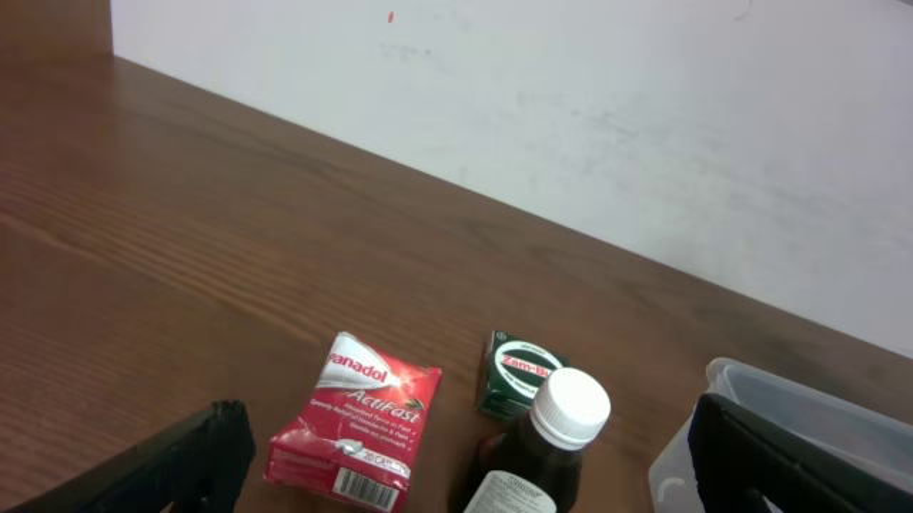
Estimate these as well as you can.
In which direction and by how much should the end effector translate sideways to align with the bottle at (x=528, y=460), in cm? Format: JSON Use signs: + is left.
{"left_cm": -3.1}
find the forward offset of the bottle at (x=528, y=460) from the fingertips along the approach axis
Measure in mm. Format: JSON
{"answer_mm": 73}
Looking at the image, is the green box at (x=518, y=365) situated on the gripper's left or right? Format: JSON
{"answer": "right"}
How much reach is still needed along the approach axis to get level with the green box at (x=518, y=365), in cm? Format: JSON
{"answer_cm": 19.3}
